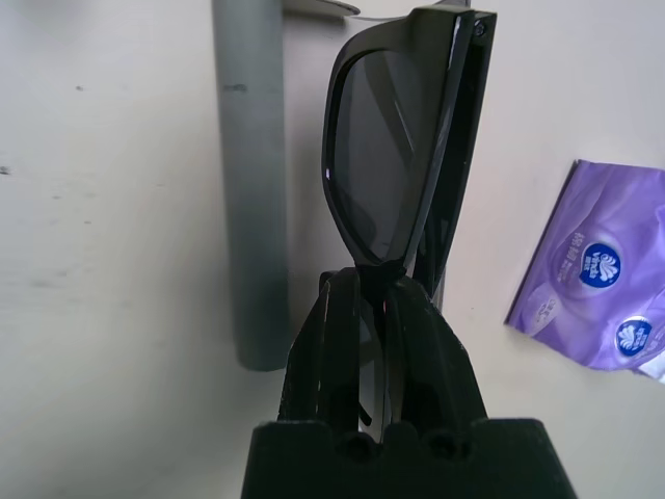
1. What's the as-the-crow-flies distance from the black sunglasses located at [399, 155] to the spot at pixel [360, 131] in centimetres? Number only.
2.0
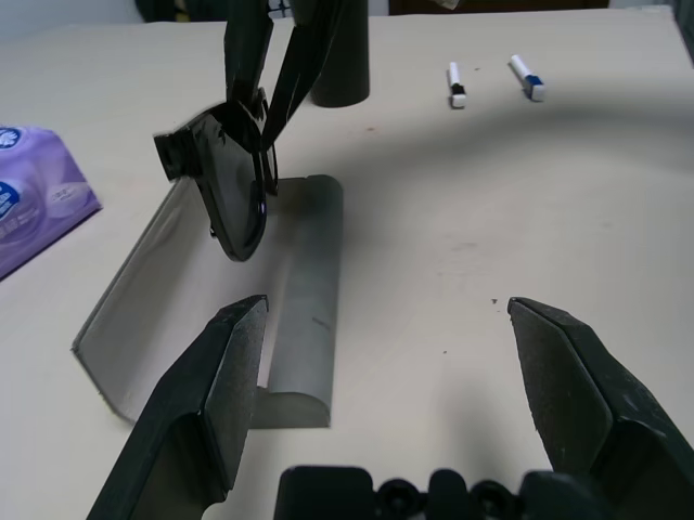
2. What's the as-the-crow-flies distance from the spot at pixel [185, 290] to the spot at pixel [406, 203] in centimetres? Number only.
14.1
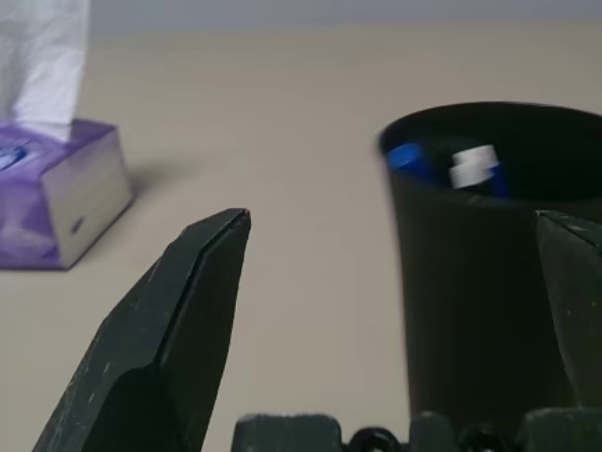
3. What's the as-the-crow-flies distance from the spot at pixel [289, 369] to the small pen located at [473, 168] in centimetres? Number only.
11.9
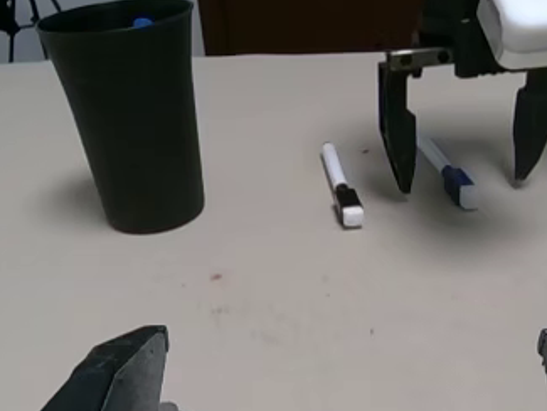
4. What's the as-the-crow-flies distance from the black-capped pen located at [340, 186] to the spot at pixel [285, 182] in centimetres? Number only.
4.7
